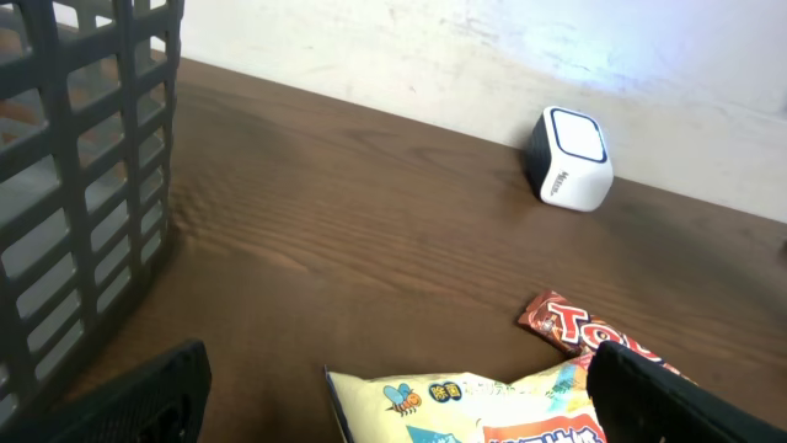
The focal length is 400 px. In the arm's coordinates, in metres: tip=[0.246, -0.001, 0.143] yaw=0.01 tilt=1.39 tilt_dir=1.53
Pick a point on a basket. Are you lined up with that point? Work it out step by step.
Basket: pixel (53, 211)
Where the gripper would land if it went straight down: below the picture
Gap right in the picture ≈ -0.114 m
Gap up in the picture ≈ 0.054 m
Picture right, in the arm's axes = (cos(yaw), sin(yaw)) = (cos(0.01), sin(0.01)) = (1.000, 0.010)
Picture up, in the arm's axes = (-sin(yaw), cos(yaw)) = (-0.010, 1.000)
Move = gap right × picture right + gap up × picture up = -0.114 × (1.000, 0.010) + 0.054 × (-0.010, 1.000) = (-0.115, 0.053) m
Target = tip + move = (0.246, -0.001) + (-0.115, 0.053) = (0.131, 0.052) m
Length of the move = √((-0.115)² + 0.053²) = 0.127 m
Lined up (within 0.02 m)? 0.127 ≥ 0.02, so no
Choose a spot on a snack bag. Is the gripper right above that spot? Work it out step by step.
Snack bag: pixel (574, 331)
Where the gripper would land if it went straight down: below the picture
Gap right in the picture ≈ 0.184 m
Gap up in the picture ≈ 0.146 m
Picture right, in the arm's axes = (cos(yaw), sin(yaw)) = (cos(0.01), sin(0.01)) = (1.000, 0.010)
Picture up, in the arm's axes = (-sin(yaw), cos(yaw)) = (-0.010, 1.000)
Move = gap right × picture right + gap up × picture up = 0.184 × (1.000, 0.010) + 0.146 × (-0.010, 1.000) = (0.183, 0.148) m
Target = tip + move = (0.246, -0.001) + (0.183, 0.148) = (0.429, 0.147) m
Length of the move = √(0.183² + 0.148²) = 0.235 m
Lined up (within 0.02 m)? 0.235 ≥ 0.02, so no
